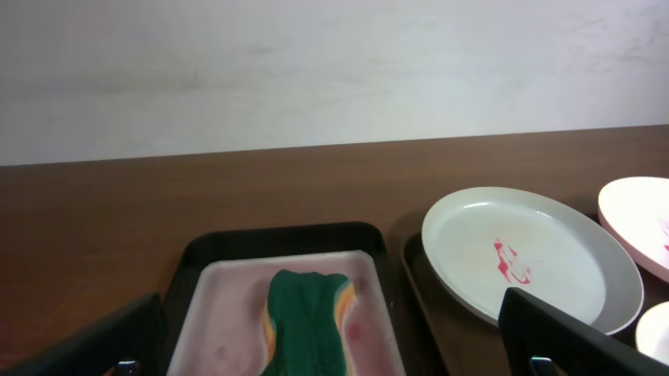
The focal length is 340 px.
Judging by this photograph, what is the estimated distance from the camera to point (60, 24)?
1.651 ft

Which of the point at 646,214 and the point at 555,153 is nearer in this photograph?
the point at 646,214

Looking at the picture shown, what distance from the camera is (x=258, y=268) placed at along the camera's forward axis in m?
0.339

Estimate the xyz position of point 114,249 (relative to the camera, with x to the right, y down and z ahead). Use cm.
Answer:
(-25.1, 6.8, 38.1)

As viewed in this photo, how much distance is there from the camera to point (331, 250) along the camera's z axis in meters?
0.352

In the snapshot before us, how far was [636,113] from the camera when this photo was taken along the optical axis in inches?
26.48

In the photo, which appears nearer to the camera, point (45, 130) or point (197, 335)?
point (197, 335)

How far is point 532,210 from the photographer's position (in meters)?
0.382

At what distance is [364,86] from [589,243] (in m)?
0.406

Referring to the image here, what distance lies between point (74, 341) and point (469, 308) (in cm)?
27.3

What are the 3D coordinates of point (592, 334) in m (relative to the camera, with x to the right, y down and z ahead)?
(0.051, 0.029, 0.067)

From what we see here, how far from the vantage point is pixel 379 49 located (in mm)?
568

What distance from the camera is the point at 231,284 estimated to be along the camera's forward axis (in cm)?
32.2

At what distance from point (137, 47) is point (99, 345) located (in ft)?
1.928

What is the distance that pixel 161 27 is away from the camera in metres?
0.520

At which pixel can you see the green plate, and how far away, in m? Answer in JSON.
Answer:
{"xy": [533, 256], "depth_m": 0.336}

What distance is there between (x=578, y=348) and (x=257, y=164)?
53.6 cm
